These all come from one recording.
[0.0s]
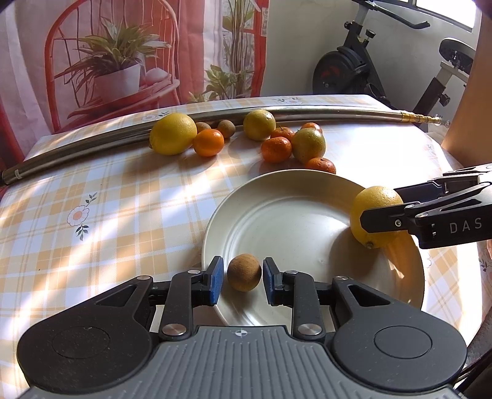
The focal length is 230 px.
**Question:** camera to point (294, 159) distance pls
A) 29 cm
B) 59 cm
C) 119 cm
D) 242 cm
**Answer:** A)

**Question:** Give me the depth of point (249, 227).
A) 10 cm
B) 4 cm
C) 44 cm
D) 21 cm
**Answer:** D)

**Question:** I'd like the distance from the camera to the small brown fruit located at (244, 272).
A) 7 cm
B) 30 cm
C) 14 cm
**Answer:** C)

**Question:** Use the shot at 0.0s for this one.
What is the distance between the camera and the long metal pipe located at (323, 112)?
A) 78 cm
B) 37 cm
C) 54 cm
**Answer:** B)

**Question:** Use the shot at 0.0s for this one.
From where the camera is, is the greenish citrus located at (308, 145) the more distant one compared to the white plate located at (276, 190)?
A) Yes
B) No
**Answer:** A)

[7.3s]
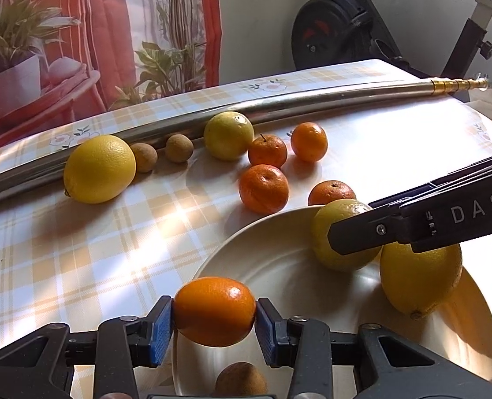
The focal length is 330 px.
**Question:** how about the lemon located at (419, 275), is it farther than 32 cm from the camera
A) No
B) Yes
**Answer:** A)

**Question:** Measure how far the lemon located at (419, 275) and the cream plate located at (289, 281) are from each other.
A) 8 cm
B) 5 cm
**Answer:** A)

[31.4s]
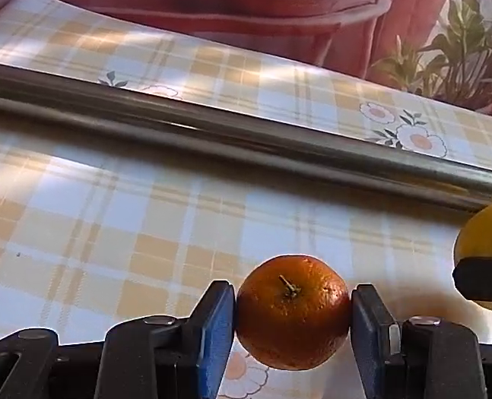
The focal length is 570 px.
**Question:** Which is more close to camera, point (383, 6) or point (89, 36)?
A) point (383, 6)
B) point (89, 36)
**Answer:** B)

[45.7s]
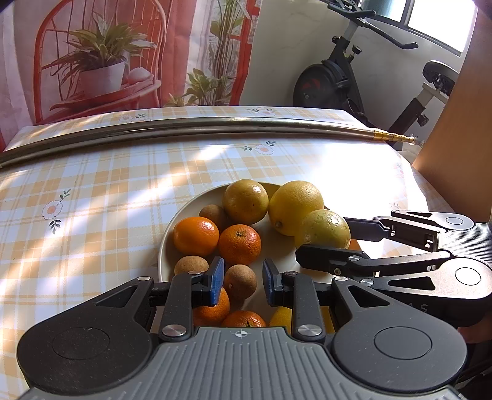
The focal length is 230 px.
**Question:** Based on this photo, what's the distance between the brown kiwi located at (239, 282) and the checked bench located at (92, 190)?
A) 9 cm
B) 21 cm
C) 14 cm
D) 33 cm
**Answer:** B)

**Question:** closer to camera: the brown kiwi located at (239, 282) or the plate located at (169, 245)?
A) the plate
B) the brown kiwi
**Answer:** B)

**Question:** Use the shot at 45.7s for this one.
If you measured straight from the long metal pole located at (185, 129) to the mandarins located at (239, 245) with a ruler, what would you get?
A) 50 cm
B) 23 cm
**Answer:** B)

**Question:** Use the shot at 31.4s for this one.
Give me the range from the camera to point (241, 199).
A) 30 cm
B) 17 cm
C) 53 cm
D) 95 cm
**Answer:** A)

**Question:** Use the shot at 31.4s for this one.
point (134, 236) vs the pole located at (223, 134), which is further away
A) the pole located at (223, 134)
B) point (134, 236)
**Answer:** A)

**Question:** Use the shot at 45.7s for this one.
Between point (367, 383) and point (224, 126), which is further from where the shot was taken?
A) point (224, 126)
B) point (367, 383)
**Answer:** A)

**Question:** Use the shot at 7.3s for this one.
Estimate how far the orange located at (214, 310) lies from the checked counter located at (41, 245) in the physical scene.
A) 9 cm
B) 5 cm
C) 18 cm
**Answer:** C)

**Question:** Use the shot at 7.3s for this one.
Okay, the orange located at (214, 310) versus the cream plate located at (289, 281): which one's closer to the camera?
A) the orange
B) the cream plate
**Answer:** A)

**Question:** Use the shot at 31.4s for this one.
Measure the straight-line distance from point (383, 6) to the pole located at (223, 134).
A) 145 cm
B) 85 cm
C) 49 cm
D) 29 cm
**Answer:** C)

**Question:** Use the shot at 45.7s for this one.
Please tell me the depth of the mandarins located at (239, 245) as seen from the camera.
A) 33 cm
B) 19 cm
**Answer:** B)

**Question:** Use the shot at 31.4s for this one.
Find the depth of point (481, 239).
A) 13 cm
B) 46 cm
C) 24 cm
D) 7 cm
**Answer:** C)

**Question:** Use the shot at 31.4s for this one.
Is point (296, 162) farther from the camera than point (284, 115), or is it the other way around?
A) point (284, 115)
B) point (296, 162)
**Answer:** A)

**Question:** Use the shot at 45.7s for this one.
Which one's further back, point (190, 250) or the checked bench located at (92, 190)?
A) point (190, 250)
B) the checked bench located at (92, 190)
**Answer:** B)

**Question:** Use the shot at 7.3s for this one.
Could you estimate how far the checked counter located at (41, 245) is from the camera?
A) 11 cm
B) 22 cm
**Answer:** B)

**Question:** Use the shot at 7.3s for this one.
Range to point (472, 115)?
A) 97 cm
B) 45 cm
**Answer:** B)

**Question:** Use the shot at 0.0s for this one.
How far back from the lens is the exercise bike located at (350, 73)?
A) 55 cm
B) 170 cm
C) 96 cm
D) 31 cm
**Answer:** C)

